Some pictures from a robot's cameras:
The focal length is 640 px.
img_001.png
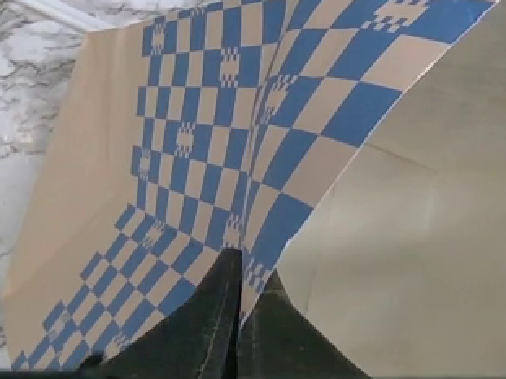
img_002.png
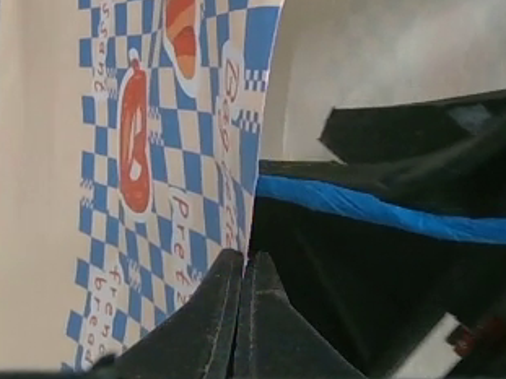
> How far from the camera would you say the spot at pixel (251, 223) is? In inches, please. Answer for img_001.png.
5.1 inches
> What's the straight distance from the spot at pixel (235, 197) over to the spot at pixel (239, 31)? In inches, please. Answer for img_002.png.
1.4 inches
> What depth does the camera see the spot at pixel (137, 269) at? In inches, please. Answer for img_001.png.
8.2 inches
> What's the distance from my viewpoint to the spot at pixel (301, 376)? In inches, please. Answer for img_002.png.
3.1 inches
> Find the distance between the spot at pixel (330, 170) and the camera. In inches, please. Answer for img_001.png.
4.5 inches
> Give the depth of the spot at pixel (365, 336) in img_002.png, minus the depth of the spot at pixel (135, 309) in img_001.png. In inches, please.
-1.4 inches
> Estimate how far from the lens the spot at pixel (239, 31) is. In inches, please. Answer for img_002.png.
5.4 inches
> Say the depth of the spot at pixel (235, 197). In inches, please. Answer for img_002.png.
5.7 inches
